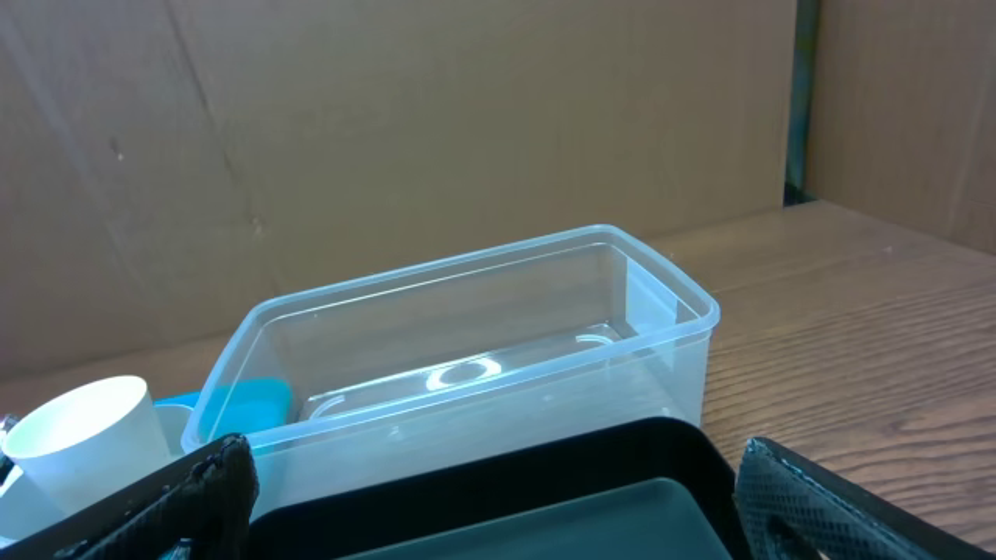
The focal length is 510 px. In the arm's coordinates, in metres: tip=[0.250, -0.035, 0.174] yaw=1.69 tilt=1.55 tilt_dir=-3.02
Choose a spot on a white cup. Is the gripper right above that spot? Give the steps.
White cup: at (84, 445)
Going straight down, the gripper lands: below the image
Offset right in the image ≈ -0.259 m
Offset up in the image ≈ 0.148 m
Image right, in the arm's axes = (cos(yaw), sin(yaw)) = (cos(1.69), sin(1.69)) = (-0.119, 0.993)
Image up, in the arm's axes = (-sin(yaw), cos(yaw)) = (-0.993, -0.119)
Move = offset right × image right + offset up × image up = -0.259 × (-0.119, 0.993) + 0.148 × (-0.993, -0.119) = (-0.116, -0.275) m
Goal = tip + move = (0.250, -0.035) + (-0.116, -0.275) = (0.134, -0.310) m
Distance to move = √((-0.116)² + (-0.275)²) = 0.298 m
Lined up (within 0.02 m)? 0.298 ≥ 0.02, so no
